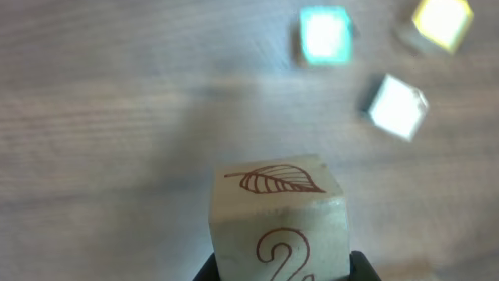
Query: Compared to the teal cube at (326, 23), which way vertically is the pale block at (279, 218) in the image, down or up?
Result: down
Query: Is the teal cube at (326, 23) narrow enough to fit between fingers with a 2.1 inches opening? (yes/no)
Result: yes
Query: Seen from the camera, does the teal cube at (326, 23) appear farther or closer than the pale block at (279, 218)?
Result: farther
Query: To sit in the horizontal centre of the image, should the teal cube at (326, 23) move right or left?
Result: left
